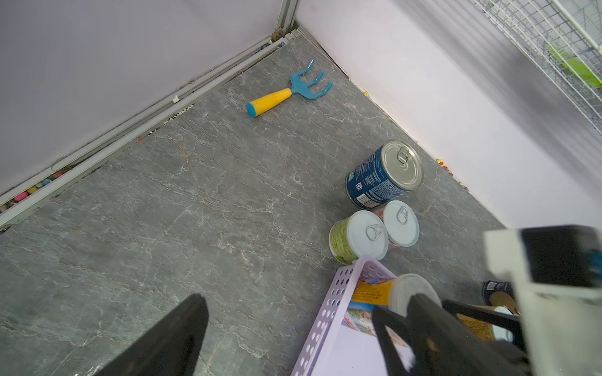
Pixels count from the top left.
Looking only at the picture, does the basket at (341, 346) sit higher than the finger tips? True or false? False.
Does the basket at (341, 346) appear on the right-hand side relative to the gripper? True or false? true
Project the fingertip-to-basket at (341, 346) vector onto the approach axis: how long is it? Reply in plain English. The forward offset of the basket at (341, 346) from the gripper's fingertips along the gripper's axis is 0.117 m.
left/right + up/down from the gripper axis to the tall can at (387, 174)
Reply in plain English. The in-plane displacement from the gripper axis to the tall can at (387, 174) amounts to 0.129 m to the right and 0.044 m down.
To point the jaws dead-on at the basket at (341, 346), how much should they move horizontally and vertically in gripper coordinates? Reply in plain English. The sideways and vertical offset from the gripper's axis to the basket at (341, 346) is 0.057 m to the right and 0.255 m down.
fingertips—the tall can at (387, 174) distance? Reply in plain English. The straight-line distance between the gripper tips and the tall can at (387, 174) is 0.269 m.
